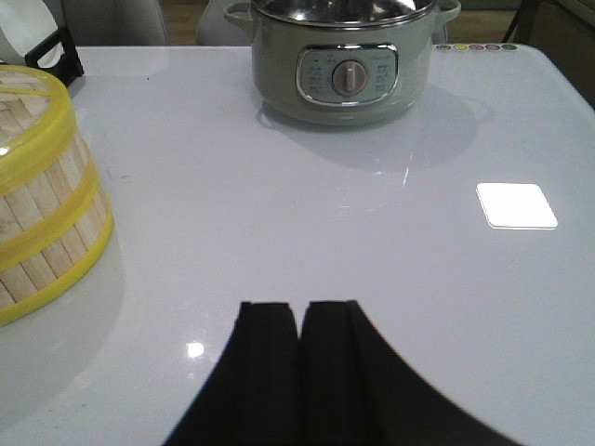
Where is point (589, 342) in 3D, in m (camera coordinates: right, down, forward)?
(0.233, 0.103, 0.364)

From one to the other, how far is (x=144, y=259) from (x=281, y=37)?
0.980ft

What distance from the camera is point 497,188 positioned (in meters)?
0.511

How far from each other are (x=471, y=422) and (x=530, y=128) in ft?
2.043

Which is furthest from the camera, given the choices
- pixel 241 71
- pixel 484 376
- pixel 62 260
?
pixel 241 71

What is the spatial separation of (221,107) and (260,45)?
125 millimetres

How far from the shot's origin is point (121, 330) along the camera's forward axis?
38.2cm

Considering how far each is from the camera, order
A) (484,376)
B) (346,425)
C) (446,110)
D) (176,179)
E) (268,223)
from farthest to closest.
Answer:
(446,110) → (176,179) → (268,223) → (484,376) → (346,425)

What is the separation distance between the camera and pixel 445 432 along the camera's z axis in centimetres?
6.7

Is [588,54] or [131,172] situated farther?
[588,54]

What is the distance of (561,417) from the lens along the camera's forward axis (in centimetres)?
32.0

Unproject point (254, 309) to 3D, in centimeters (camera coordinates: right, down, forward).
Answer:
(-1.0, 2.4, 11.1)

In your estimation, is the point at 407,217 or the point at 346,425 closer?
the point at 346,425

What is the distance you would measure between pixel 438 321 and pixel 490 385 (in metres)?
0.061

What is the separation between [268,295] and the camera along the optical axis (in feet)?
1.319

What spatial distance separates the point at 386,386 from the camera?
81 millimetres

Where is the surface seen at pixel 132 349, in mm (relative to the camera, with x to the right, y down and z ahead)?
(-129, 110, 368)

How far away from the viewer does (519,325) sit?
37.6cm

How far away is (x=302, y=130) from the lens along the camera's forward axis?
0.615m

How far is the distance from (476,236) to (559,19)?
1.290 meters

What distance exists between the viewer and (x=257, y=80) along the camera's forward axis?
61.9cm

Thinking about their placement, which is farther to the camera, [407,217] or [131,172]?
[131,172]

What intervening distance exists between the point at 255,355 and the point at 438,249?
377mm
